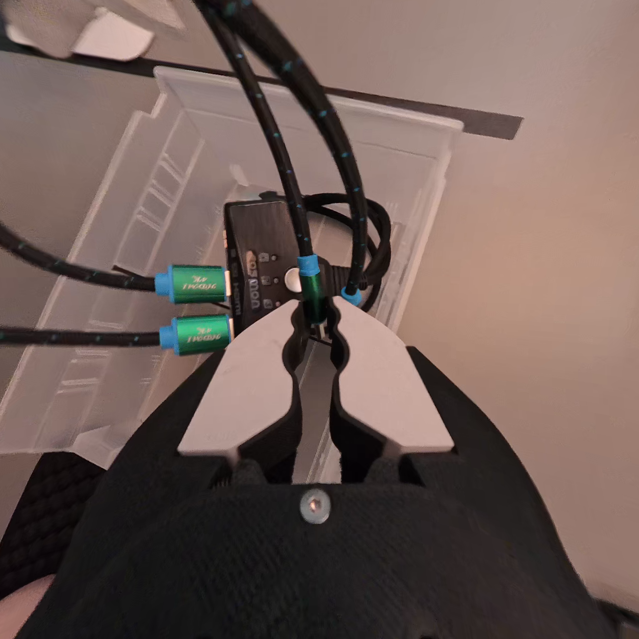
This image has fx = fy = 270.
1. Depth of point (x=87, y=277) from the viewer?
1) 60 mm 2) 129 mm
2
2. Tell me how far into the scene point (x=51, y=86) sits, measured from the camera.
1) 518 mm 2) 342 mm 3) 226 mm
2
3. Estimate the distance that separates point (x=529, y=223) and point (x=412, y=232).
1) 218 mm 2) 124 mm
2
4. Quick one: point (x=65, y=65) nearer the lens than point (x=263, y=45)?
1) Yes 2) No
2
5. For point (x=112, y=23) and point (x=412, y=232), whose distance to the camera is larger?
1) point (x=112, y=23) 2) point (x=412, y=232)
1
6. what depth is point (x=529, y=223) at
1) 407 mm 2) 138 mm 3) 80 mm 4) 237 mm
4
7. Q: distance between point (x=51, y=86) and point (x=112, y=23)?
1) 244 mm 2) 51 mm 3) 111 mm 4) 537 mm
3
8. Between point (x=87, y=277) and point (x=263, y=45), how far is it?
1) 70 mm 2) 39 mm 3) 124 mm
3
